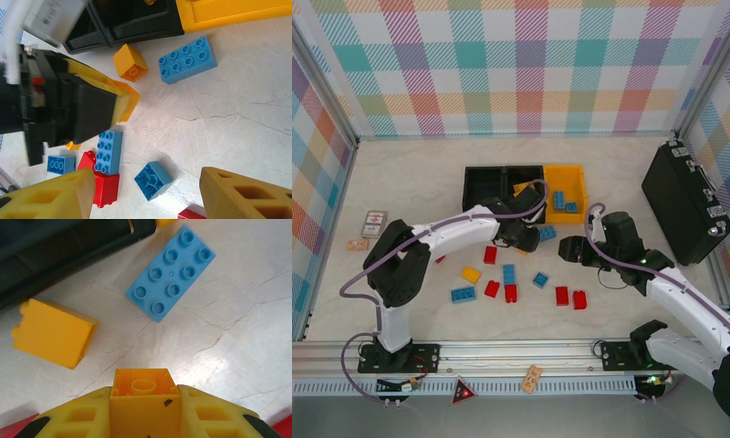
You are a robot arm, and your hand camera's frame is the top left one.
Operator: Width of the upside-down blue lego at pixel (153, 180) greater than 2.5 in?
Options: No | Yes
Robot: No
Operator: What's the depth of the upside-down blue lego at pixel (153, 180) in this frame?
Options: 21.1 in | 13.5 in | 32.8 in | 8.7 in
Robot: 8.7 in
